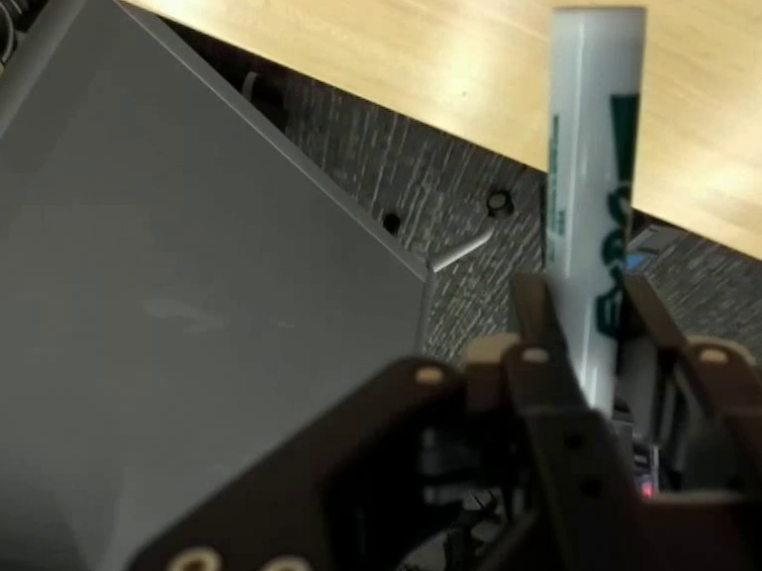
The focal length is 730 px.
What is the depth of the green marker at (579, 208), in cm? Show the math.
True size ≈ 1.7 cm
Edges: (546, 206), (630, 212)
Size in pixels = √((630 − 546)² + (212 − 206)²) = 84 px
Depth = focal length × true size ÷ size in pixels = 730 × 1.7 ÷ 84 = 14.8 cm
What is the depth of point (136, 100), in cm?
120.7
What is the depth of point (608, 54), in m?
0.137
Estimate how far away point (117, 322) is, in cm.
111.0
